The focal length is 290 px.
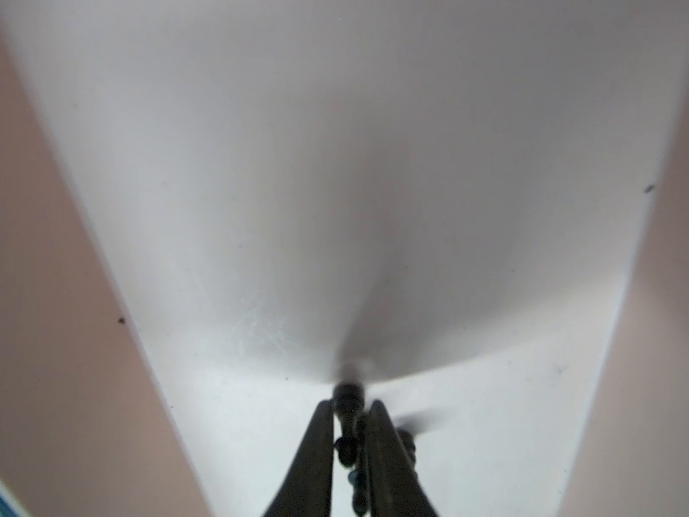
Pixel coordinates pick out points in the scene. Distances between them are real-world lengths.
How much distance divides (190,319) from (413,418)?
0.297 feet

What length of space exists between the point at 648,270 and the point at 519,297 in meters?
0.039

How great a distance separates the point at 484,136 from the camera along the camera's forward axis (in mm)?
77

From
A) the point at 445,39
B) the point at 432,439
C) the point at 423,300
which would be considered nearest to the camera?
the point at 445,39

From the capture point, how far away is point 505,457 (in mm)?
127

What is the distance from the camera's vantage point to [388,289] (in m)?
0.094

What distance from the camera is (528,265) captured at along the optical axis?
9.1 cm

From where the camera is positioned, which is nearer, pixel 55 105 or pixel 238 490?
pixel 55 105

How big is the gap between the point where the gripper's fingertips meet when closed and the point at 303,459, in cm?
2.8

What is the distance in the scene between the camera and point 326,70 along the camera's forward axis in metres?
0.071

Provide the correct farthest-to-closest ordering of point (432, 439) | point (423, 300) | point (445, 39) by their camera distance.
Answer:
point (432, 439), point (423, 300), point (445, 39)

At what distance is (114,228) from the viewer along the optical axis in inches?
3.41

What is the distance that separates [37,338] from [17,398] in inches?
0.50

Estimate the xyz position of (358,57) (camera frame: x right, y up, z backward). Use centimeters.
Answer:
(0.4, 4.6, -7.0)

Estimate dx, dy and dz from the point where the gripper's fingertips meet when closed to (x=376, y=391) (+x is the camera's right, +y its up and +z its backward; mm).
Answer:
(10, 1, -15)

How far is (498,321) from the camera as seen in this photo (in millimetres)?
99

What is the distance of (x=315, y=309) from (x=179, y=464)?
8.9 centimetres

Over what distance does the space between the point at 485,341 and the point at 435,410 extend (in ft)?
0.113

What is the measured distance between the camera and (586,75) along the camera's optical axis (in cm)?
7.1

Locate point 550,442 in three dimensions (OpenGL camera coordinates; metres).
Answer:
(0.089, -0.074, -0.124)

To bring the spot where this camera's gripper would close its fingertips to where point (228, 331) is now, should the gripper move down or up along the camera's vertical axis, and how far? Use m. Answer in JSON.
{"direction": "up", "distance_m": 0.025}

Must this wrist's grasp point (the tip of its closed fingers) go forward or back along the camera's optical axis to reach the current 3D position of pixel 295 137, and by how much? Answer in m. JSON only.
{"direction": "back", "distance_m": 0.019}

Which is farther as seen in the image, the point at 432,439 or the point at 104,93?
the point at 432,439

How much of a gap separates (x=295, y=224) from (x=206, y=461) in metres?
0.108

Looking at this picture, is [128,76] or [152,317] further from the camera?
[152,317]

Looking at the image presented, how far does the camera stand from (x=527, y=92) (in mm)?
73

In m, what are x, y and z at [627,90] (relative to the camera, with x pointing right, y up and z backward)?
(0.074, 0.041, -0.073)
